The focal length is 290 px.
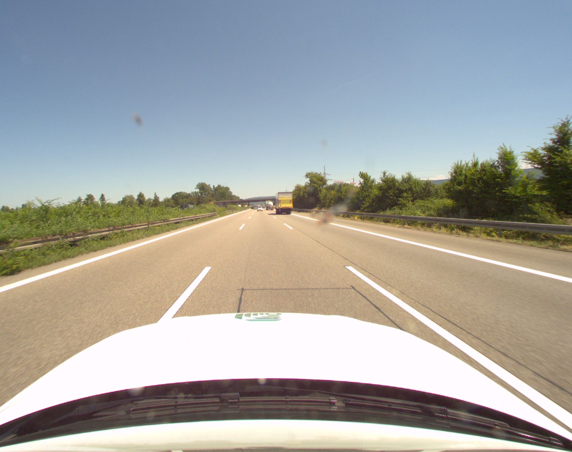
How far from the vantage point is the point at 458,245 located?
11176 mm

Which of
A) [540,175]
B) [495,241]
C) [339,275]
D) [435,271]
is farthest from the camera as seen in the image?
[540,175]

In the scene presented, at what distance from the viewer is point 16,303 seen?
4285 millimetres

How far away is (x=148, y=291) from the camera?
504cm

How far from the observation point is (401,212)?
26.1m

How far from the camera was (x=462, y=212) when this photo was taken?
61.5ft

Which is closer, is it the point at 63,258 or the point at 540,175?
the point at 63,258

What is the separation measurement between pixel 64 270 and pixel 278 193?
44071 mm

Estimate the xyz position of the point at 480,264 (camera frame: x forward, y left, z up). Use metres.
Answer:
(7.77, -4.71, -0.89)

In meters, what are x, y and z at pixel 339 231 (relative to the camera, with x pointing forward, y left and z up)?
(16.79, -2.90, -0.29)

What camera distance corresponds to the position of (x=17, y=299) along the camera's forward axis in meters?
4.46

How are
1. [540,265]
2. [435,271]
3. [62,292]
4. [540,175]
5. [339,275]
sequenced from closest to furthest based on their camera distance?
[62,292]
[339,275]
[435,271]
[540,265]
[540,175]

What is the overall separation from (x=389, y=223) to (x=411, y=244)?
12061mm

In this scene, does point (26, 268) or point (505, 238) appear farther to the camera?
point (505, 238)

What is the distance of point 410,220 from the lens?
76.3 ft

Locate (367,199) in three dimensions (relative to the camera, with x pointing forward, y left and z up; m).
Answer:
(35.79, -9.54, 3.27)

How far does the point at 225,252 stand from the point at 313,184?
56.9m

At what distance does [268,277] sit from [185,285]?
1789 mm

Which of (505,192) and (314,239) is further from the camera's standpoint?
(505,192)

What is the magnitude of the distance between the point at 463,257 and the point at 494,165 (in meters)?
12.0

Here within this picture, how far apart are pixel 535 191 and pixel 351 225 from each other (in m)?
10.0

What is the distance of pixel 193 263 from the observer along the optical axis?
301 inches

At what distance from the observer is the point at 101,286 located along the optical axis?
5.35 meters
